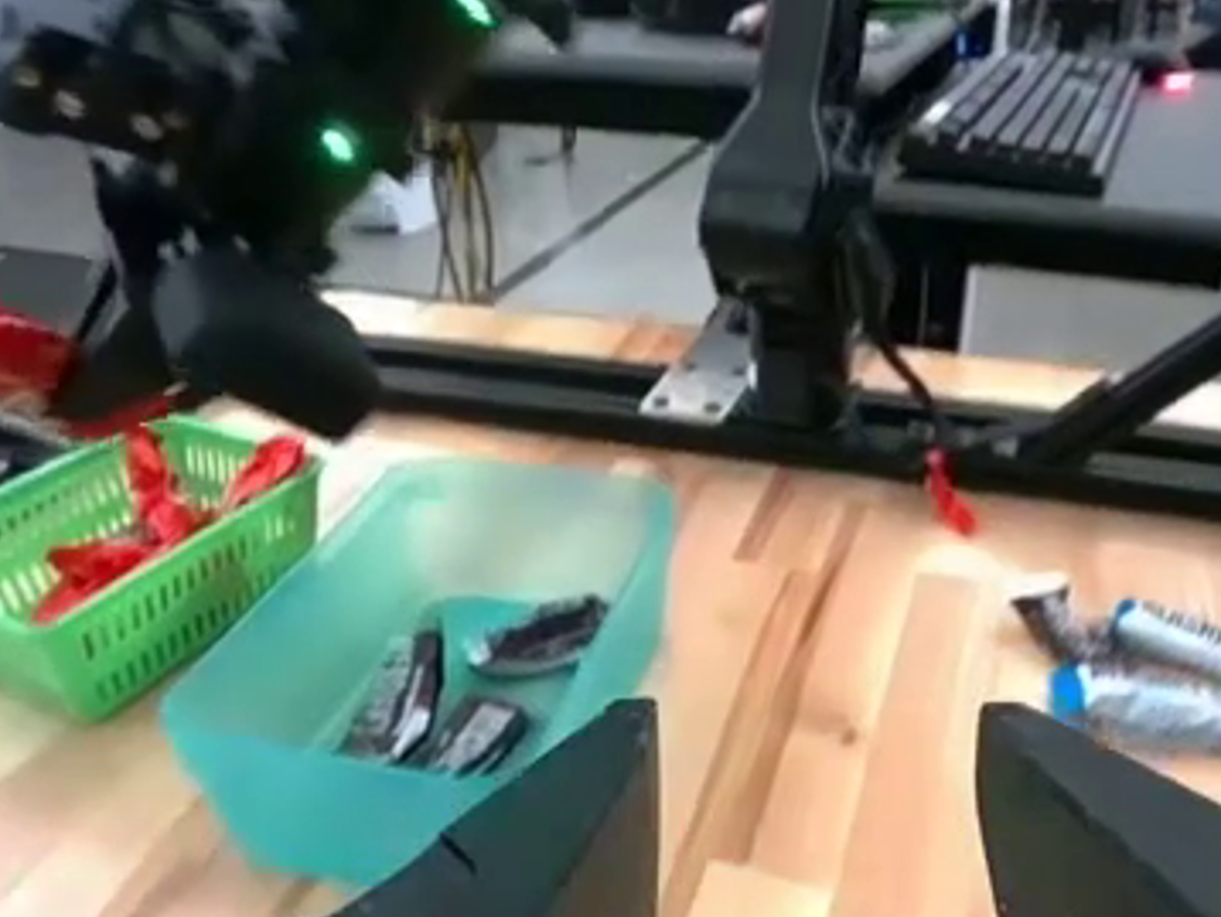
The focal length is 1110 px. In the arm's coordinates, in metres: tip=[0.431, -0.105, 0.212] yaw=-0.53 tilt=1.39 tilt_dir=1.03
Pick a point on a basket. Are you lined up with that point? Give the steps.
Basket: pixel (49, 666)
Going straight down, the gripper lands: below the picture
Error right in the picture ≈ -0.251 m
Error up in the picture ≈ 0.244 m
Picture right, in the arm's axes = (cos(yaw), sin(yaw)) = (cos(-0.53), sin(-0.53)) = (0.863, -0.506)
Picture up, in the arm's axes = (-sin(yaw), cos(yaw)) = (0.506, 0.863)
Move = error right × picture right + error up × picture up = -0.251 × (0.863, -0.506) + 0.244 × (0.506, 0.863) = (-0.093, 0.338) m
Goal = tip + move = (0.431, -0.105) + (-0.093, 0.338) = (0.338, 0.233) m
Distance to move = √((-0.093)² + 0.338²) = 0.351 m
Lined up (within 0.02 m)? 0.351 ≥ 0.02, so no
